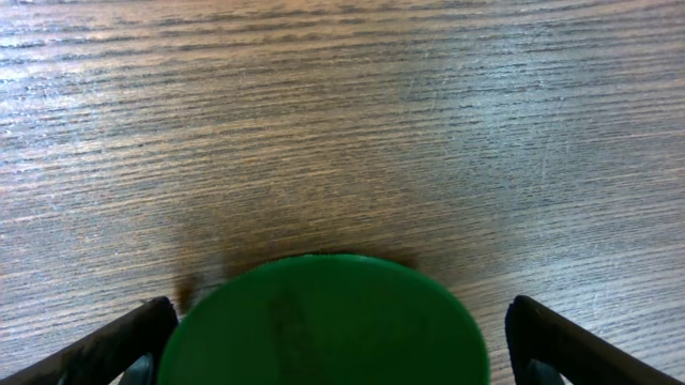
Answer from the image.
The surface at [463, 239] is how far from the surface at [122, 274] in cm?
roughly 10 cm

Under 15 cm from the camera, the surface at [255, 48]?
yes

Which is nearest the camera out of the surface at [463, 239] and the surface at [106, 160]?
the surface at [106, 160]

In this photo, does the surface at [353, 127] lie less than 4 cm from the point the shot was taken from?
no

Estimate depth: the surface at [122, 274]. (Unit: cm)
roughly 10 cm

